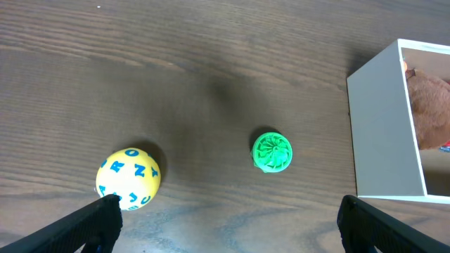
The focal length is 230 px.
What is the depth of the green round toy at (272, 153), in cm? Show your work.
Physical size ~ 5.2 cm
Edges: (272, 132), (272, 172)
Size in pixels = 172 - 132 = 40 px
Depth = focal length * physical size / size in pixels = 230 * 5.2 / 40 = 29.9 cm
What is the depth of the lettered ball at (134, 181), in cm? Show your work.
Physical size ~ 6.2 cm
Edges: (103, 163), (155, 193)
Size in pixels = sqrt((155 - 103)**2 + (193 - 163)**2) = 60 px
Depth = focal length * physical size / size in pixels = 230 * 6.2 / 60 = 23.8 cm
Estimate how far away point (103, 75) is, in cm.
32.0
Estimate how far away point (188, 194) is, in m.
0.290
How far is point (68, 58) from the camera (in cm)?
32.1
